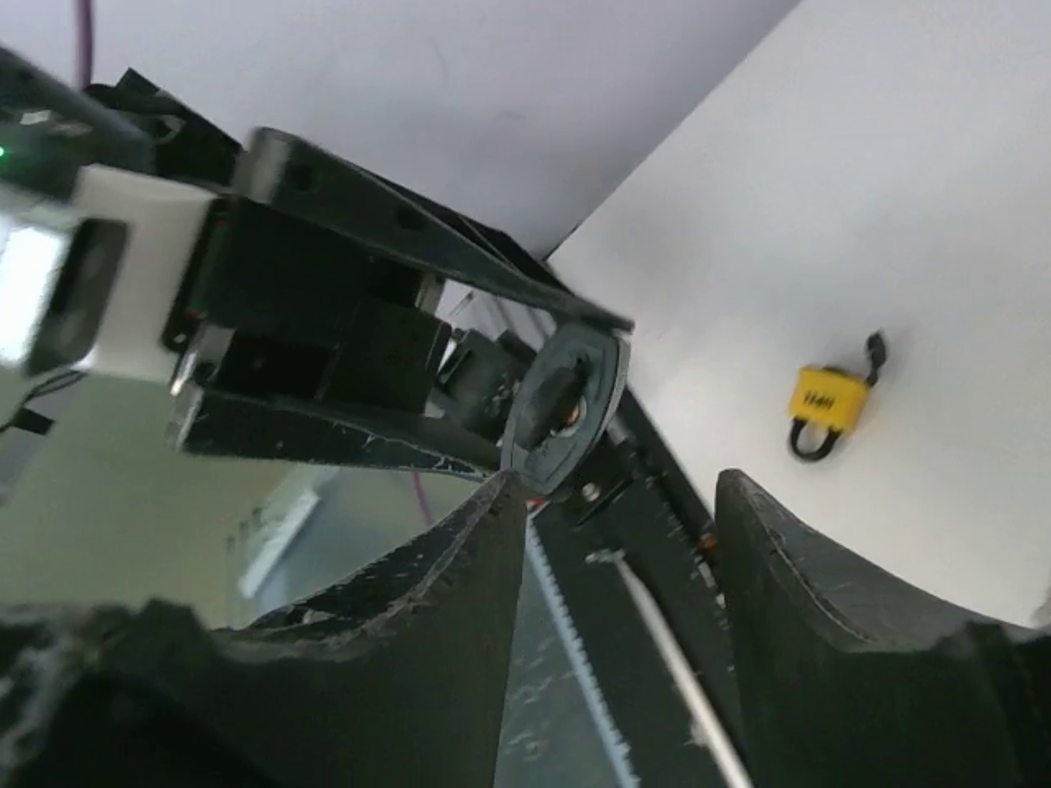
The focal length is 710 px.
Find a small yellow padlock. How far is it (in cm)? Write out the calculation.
Location: (831, 389)
Opposite edges: (799, 376), (863, 406)
Size in pixels = √((863 − 799)² + (406 − 376)²) = 71 px
Real size ≈ 4.7 cm
Distance from the camera = focal length × real size ÷ size in pixels = 710 × 4.7 ÷ 71 = 47.0 cm
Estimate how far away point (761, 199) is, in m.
0.639
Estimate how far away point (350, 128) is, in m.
0.719
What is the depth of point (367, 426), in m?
0.228
